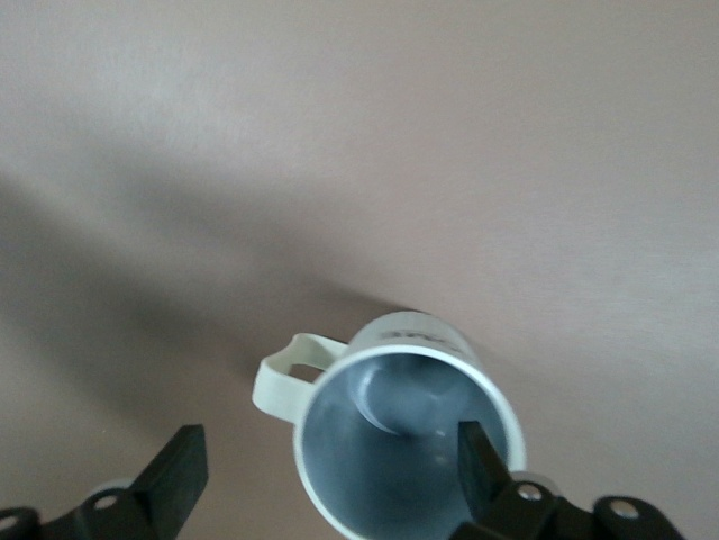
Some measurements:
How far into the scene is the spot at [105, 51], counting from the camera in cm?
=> about 26.6 centimetres
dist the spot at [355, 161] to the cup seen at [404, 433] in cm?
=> about 15.7 centimetres
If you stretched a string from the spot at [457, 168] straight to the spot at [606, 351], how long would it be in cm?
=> about 13.2 centimetres
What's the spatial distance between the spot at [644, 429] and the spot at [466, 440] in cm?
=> about 16.8 centimetres
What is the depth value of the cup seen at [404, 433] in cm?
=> about 24.3 centimetres
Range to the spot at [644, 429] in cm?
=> about 24.1 centimetres
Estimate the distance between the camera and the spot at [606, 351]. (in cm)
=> about 24.1 centimetres
